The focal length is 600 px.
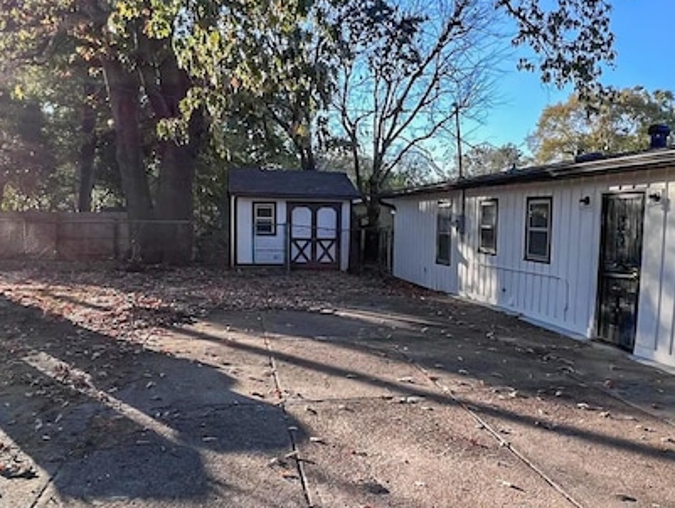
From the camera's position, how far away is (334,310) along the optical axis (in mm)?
10404

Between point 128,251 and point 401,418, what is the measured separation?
52.2 ft

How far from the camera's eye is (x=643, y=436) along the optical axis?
428 centimetres

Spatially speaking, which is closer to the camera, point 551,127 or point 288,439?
point 288,439

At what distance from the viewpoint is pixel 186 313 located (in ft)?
31.7

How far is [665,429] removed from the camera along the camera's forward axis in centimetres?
443

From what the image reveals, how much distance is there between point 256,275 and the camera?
16.7 metres

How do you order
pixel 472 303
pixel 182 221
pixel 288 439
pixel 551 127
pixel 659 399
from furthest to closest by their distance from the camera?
pixel 551 127
pixel 182 221
pixel 472 303
pixel 659 399
pixel 288 439

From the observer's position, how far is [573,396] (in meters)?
5.33

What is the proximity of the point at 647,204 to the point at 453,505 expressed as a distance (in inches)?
203

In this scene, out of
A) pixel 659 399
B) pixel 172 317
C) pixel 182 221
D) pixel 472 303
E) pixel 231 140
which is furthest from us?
pixel 231 140

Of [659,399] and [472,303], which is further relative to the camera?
[472,303]

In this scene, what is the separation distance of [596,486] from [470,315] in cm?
666

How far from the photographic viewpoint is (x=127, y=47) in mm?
10336

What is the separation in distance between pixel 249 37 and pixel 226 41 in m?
0.23

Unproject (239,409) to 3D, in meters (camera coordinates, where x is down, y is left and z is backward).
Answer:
(1.27, 0.79, -4.83)

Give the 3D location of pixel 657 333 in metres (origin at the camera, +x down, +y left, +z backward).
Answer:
(0.92, -3.67, -6.60)

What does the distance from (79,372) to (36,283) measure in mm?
8635

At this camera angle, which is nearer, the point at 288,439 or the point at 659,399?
the point at 288,439

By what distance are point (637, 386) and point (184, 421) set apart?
14.1 ft

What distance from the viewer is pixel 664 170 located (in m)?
6.59

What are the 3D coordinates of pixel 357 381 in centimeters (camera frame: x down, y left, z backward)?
(125, -20, -577)

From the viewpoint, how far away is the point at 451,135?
2507 cm
